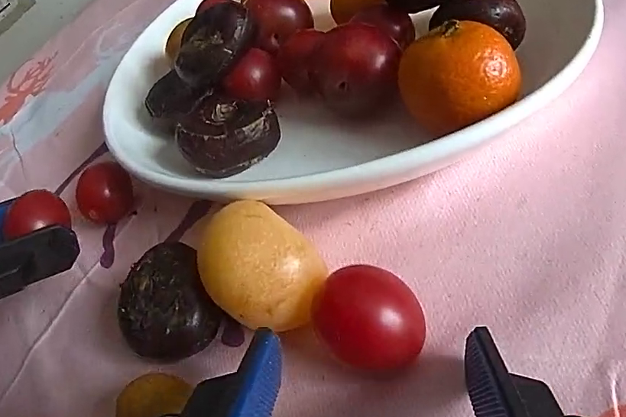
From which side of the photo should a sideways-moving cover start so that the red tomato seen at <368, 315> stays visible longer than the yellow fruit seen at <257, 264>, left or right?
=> Left
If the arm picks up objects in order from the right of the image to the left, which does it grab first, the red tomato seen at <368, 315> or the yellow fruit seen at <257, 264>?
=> The red tomato
